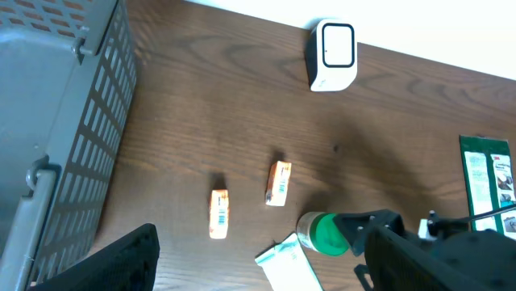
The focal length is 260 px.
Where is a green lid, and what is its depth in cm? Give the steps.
Pixel: (330, 243)
Edges: (318, 217), (335, 255)
Apparent size = sqrt((335 - 318)^2 + (255 - 217)^2) = 42 px
Physical size: about 6.1 cm
Distance from the camera = focal length * physical size / apparent size = 260 * 6.1 / 42 = 37.8 cm
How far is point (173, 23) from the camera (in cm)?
52.0
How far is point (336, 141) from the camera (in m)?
0.55
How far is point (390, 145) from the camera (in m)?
0.58
